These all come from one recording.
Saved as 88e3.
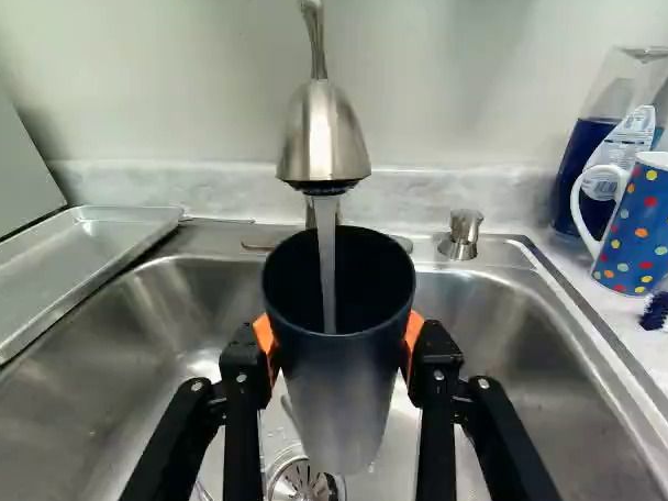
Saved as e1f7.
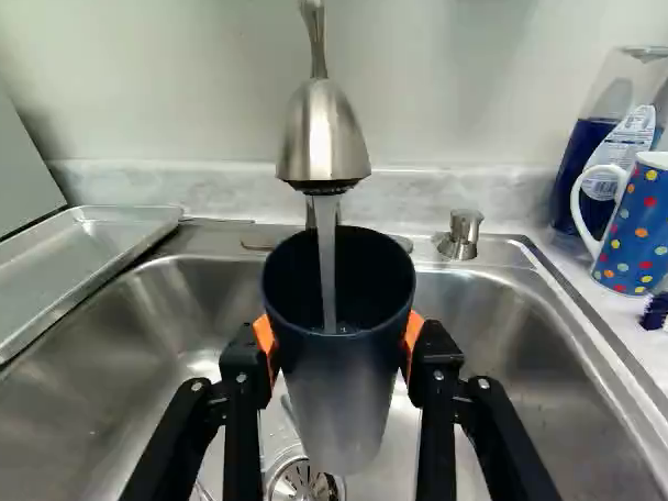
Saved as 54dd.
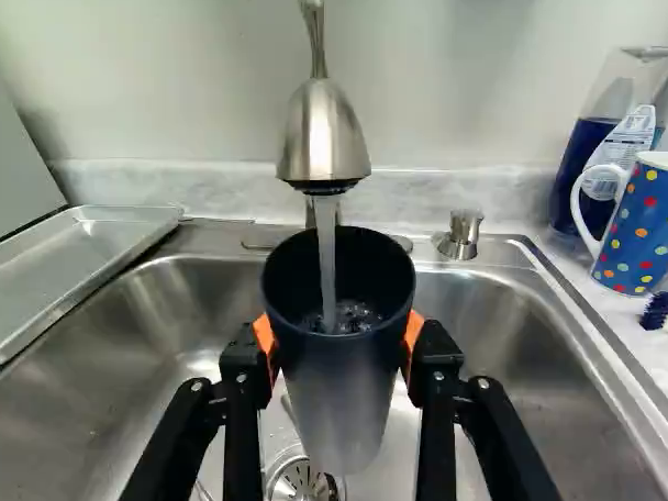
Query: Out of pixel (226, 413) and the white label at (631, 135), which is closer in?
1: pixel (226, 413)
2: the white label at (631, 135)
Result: 1: pixel (226, 413)
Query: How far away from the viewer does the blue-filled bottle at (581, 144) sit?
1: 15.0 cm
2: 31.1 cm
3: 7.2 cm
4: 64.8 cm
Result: 2: 31.1 cm
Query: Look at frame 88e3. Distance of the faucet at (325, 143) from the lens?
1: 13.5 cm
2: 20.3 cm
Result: 1: 13.5 cm
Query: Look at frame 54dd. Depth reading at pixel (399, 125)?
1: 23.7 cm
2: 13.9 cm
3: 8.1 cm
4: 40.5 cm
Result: 4: 40.5 cm
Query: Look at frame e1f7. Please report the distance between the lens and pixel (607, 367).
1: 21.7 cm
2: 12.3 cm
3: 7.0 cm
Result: 1: 21.7 cm
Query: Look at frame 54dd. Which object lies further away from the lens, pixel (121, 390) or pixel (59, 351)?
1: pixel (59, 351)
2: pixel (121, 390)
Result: 2: pixel (121, 390)
